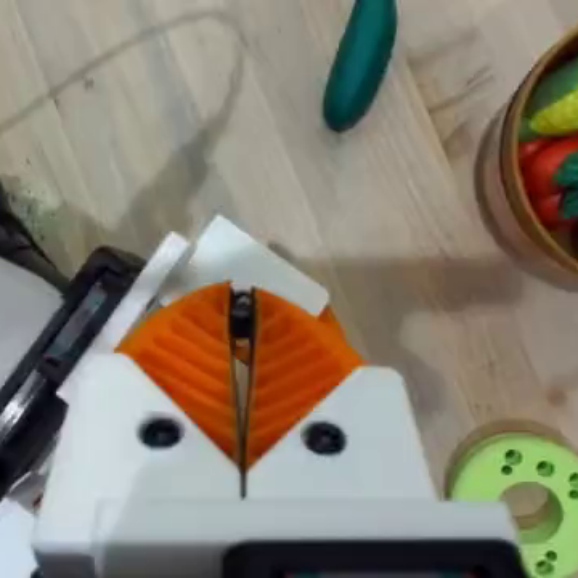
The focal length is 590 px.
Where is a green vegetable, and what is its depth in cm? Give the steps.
Position in the image: (362, 60)
Opposite edges: (336, 56), (385, 72)
Apparent size = √((385 - 336)² + (72 - 56)²) = 52 px
Real size ≈ 3.1 cm
Distance = focal length · real size / apparent size = 590 · 3.1 / 52 = 35.2 cm
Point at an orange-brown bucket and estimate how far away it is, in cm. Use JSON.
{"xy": [545, 241], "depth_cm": 27.9}
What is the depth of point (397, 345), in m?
0.38
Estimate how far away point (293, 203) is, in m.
0.39
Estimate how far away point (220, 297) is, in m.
0.17
